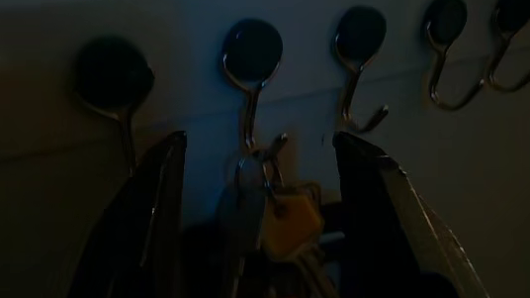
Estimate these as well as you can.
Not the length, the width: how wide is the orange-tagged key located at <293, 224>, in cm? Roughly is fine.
About 2cm.
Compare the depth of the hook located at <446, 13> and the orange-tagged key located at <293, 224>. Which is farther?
The hook.
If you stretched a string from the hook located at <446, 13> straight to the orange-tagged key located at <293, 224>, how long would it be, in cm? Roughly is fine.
About 10cm.
